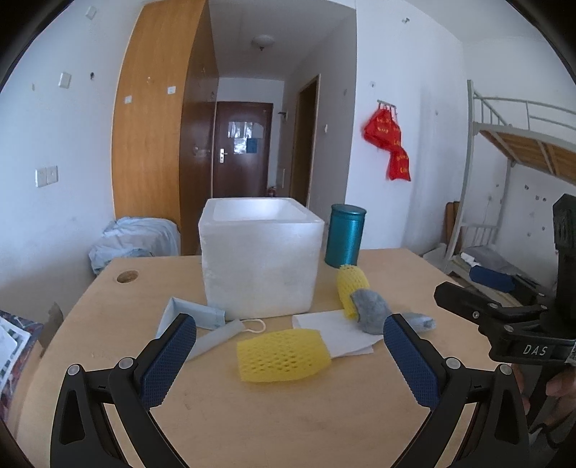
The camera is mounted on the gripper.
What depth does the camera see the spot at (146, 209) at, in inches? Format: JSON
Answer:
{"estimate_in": 56.1}
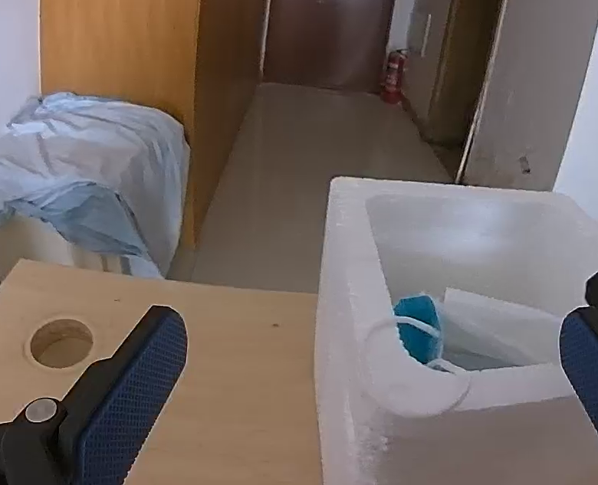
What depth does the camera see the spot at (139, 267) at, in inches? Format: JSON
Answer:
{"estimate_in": 48.2}
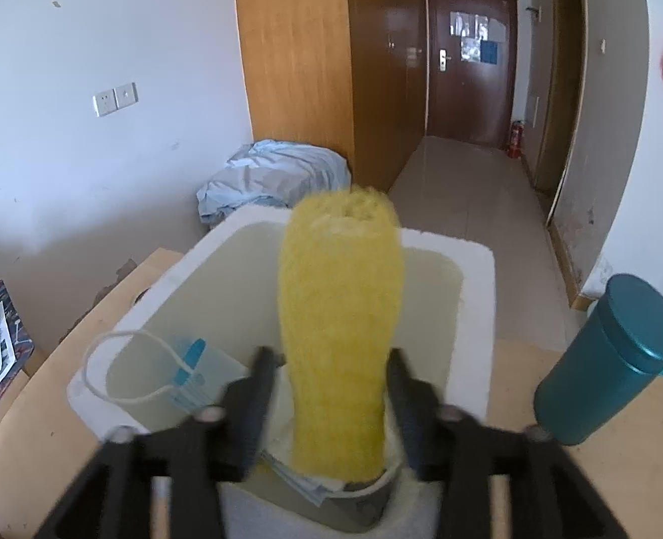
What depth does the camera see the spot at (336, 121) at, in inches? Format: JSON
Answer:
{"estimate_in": 52.8}
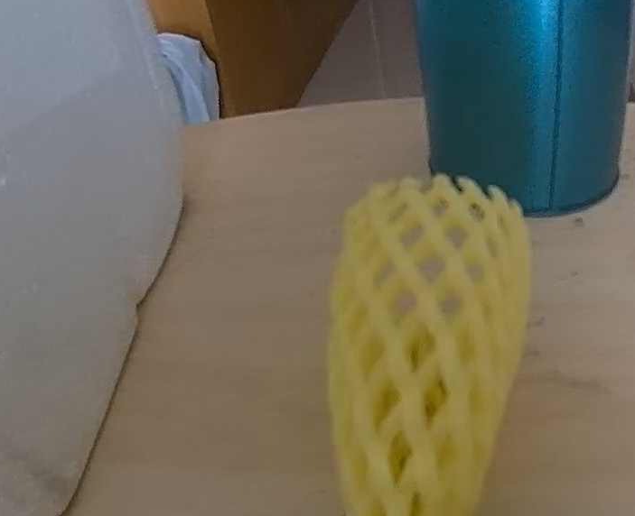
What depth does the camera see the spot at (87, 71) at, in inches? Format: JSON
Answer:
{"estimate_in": 6.8}
